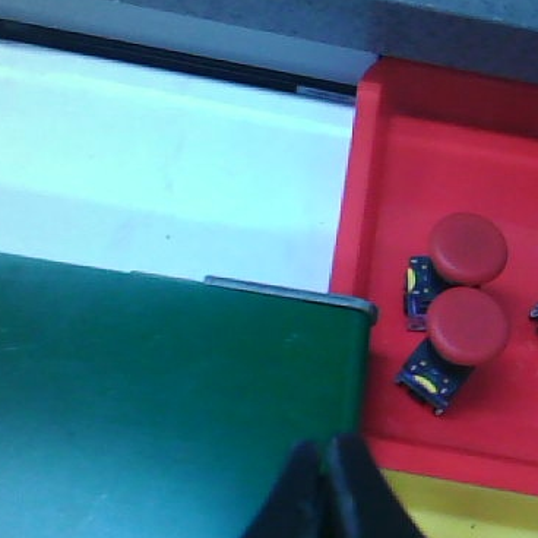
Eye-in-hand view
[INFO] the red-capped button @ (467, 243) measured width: 3.6 centimeters
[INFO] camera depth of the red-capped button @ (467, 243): 33.5 centimeters
